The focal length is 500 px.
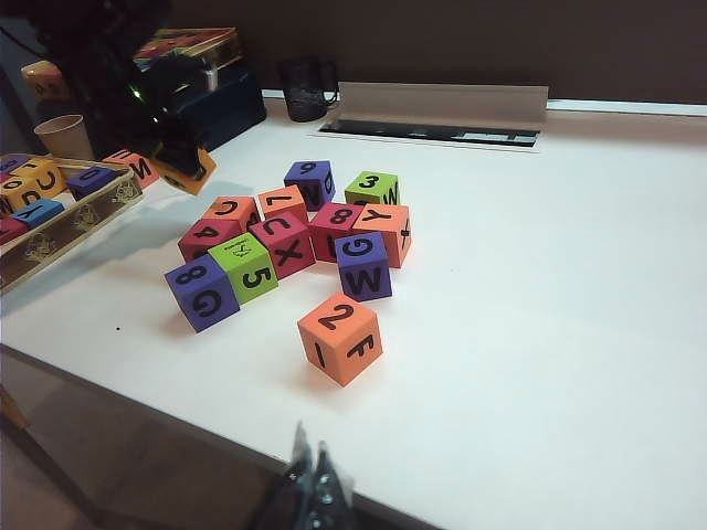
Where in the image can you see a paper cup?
[60,135]

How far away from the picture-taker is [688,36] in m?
0.684

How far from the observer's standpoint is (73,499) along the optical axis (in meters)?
1.218

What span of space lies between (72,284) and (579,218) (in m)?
0.615

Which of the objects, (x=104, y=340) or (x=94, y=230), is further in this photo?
(x=94, y=230)

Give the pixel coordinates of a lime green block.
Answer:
(372, 189)

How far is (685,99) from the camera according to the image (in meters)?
0.736

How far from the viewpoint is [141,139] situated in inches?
21.53

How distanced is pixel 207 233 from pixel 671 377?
0.475 m

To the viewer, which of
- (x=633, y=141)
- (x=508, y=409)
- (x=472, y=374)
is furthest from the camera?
(x=633, y=141)

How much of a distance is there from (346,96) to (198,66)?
398 mm

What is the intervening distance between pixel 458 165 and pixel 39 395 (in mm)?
1496

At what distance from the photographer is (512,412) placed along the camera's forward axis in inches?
15.60

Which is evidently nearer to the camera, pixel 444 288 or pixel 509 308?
pixel 509 308

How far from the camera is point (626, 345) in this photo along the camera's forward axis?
43.4cm

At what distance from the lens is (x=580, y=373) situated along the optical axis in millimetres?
417

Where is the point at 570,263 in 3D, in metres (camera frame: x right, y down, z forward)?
(0.220, 0.000, 0.526)

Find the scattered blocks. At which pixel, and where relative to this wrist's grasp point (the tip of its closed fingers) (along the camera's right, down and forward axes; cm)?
[293,237], offset (-6.5, -6.5, 45.8)

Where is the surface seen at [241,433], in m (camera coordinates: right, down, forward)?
(-0.098, 0.140, 0.415)

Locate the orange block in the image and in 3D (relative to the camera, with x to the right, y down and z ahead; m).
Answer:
(340, 338), at (-0.016, 0.062, 0.415)

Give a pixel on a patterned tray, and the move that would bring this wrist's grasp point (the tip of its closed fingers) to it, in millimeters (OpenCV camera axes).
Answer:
[66,225], offset (-386, -88, 584)

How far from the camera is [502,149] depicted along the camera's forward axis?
74.7cm
